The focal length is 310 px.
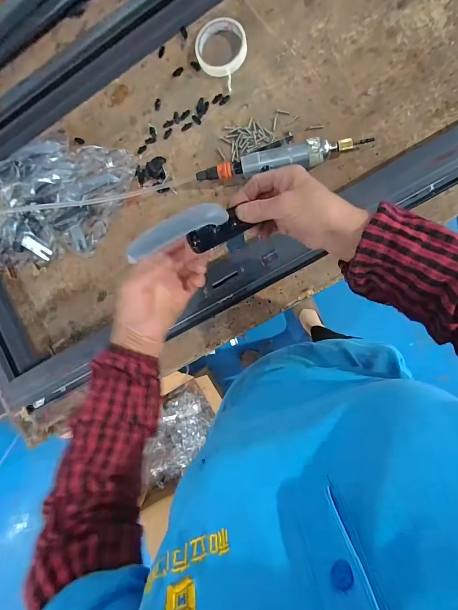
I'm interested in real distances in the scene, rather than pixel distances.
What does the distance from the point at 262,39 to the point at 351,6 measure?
0.503 feet

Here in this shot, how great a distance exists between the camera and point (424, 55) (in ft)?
1.62

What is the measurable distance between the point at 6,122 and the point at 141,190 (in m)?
0.29

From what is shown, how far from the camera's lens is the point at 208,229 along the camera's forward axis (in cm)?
35.1

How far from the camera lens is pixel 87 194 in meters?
0.59

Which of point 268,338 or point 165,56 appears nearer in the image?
point 165,56

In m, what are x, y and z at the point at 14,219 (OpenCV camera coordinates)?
(-0.407, -0.161, 0.583)

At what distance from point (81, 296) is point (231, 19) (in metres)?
0.58

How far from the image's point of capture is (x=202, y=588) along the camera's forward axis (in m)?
0.18

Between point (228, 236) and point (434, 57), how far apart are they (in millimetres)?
475

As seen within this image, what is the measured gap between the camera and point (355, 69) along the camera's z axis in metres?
0.52

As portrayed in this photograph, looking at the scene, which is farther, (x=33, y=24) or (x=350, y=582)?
(x=33, y=24)

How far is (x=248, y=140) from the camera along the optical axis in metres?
0.55

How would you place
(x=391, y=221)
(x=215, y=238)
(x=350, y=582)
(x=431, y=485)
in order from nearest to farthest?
1. (x=350, y=582)
2. (x=431, y=485)
3. (x=391, y=221)
4. (x=215, y=238)

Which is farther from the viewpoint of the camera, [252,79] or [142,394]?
[252,79]

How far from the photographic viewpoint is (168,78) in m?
0.58

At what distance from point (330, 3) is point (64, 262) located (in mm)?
668

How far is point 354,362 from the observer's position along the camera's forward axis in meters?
0.41

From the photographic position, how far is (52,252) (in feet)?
2.02

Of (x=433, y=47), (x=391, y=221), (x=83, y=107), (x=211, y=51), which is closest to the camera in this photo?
(x=391, y=221)

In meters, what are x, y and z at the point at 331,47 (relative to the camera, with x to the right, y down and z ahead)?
(0.176, -0.439, 0.525)

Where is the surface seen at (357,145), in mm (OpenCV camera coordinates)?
(217, -269, 517)

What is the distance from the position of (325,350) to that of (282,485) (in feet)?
0.81
